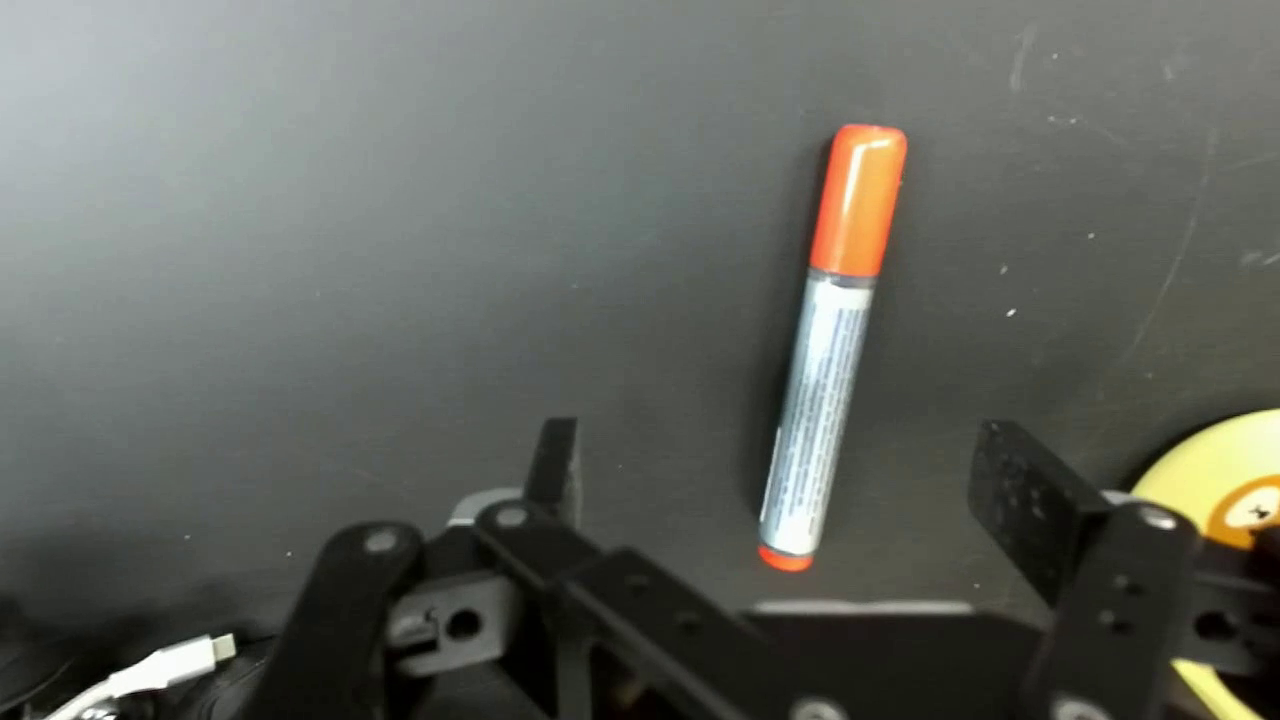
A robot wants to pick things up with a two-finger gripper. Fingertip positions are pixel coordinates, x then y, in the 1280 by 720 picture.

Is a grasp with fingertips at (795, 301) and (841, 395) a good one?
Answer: No

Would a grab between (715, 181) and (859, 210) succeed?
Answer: No

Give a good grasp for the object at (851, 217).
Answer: [[749, 352], [884, 365]]

